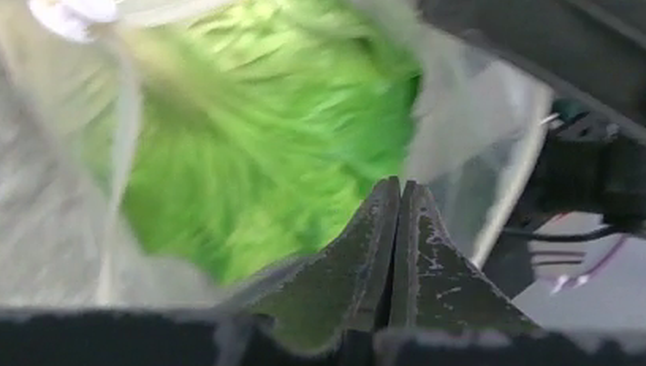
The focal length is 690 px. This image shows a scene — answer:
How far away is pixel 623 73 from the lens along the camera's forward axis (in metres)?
0.18

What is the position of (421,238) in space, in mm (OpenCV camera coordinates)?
(16, 9, 107)

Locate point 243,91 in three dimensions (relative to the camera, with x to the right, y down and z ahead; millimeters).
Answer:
(-24, -29, 219)

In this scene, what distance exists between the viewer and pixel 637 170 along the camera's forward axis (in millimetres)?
490

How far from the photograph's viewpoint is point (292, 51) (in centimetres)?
21.4

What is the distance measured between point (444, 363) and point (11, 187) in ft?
1.19

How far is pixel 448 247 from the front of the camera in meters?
0.10

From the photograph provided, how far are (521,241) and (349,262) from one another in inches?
19.96

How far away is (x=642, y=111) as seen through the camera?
7.25 inches

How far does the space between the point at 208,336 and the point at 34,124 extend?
1.170 feet

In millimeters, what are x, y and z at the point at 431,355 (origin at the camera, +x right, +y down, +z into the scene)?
(5, 8, 33)

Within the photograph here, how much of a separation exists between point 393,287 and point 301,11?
0.452ft

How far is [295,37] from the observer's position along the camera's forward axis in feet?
0.70

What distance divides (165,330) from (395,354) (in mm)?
11

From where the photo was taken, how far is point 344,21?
211mm

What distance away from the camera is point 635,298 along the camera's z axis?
2.293ft

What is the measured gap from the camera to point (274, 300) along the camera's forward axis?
0.283 feet
